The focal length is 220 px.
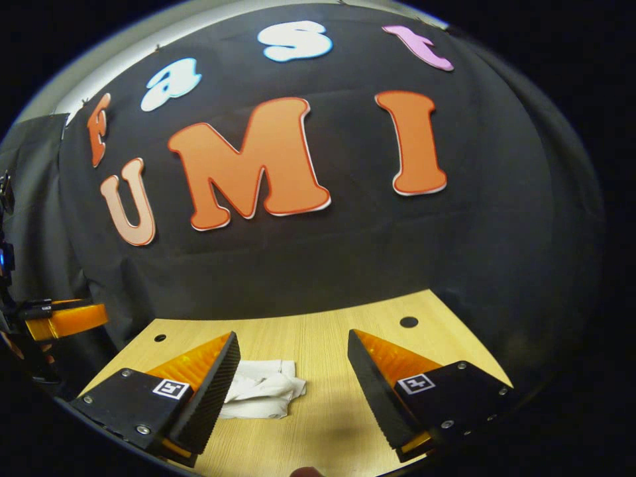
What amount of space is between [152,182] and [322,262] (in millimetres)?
553

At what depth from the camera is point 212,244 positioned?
22.03 inches

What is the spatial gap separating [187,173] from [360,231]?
1.559ft

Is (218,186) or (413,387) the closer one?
(413,387)

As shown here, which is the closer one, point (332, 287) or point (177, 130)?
point (177, 130)

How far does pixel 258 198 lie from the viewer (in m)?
0.50

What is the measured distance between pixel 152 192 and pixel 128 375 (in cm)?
62.8

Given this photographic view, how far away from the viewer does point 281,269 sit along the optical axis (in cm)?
59.2

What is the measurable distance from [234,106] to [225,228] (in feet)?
1.19

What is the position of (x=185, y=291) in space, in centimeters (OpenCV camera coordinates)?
(-45.3, 20.4, 63.3)

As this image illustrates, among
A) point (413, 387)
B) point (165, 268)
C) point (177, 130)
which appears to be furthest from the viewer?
point (165, 268)

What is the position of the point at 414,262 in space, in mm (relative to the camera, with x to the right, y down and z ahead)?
(282, 69, 587)

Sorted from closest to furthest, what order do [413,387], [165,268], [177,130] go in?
[413,387] → [177,130] → [165,268]

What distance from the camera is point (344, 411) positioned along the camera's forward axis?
0.29 metres

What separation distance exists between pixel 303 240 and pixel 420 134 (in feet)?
1.43

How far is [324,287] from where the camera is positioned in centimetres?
61.9

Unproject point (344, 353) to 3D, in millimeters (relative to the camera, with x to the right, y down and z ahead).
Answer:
(78, 324, 480)

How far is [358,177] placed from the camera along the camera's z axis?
18.96 inches

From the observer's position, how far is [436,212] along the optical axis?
1.703 ft

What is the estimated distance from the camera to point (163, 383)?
52 millimetres

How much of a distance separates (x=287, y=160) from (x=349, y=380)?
0.58 m

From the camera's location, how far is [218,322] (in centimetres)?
68.2
